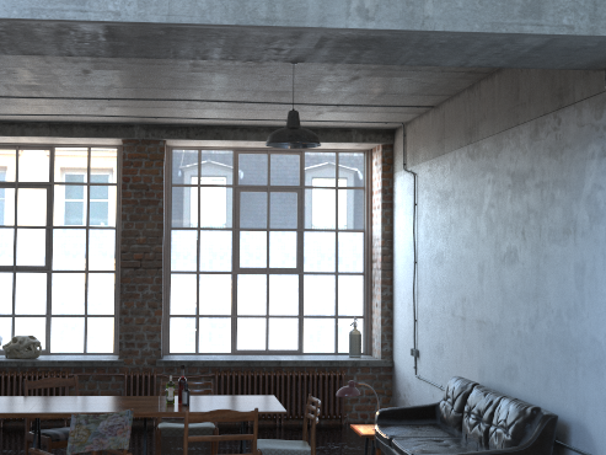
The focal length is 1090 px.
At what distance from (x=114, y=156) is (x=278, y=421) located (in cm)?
423

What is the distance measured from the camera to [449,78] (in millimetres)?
10535

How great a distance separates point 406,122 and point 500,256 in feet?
14.1

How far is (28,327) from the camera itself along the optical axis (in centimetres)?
1475

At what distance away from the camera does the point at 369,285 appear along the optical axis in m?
15.2

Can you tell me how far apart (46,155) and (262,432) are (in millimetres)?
4802

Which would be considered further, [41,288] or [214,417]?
[41,288]

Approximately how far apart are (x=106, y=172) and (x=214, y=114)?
2439 millimetres

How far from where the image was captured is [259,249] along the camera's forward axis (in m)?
15.2

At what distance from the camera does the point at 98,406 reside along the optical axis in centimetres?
910

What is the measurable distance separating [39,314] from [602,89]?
939cm

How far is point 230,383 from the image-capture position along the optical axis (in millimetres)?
14295

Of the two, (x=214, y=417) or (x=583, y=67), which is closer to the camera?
(x=583, y=67)

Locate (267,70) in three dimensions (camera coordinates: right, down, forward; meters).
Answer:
(-0.33, -1.47, 10.16)

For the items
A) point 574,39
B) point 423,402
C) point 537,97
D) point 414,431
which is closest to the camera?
point 574,39

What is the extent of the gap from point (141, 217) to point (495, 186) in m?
5.70

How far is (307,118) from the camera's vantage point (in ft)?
44.4

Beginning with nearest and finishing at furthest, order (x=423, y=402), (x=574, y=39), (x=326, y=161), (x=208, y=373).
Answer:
(x=574, y=39)
(x=423, y=402)
(x=208, y=373)
(x=326, y=161)

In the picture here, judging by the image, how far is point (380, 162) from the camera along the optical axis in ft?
48.3

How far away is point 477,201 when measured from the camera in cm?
1064

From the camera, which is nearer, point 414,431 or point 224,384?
point 414,431

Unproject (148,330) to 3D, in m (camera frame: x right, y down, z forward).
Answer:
(-2.01, 1.33, 14.18)

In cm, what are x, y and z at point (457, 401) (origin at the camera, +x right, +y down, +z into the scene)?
(138, 155, 984)
